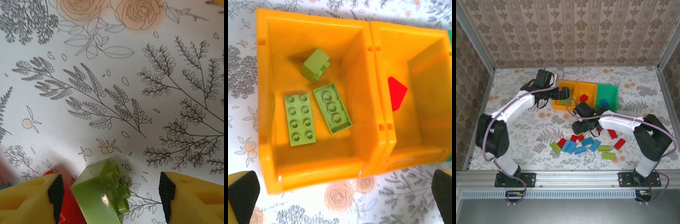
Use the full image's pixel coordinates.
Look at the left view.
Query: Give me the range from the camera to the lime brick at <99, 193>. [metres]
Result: approximately 0.101 metres
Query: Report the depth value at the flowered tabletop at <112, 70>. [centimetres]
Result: approximately 12.7 centimetres
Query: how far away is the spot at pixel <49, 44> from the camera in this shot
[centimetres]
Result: approximately 13.3 centimetres
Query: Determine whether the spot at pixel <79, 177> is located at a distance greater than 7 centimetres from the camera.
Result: yes
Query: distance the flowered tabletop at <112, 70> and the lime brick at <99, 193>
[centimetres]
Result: approximately 7.9 centimetres
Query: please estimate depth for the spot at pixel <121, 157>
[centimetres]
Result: approximately 13.1 centimetres
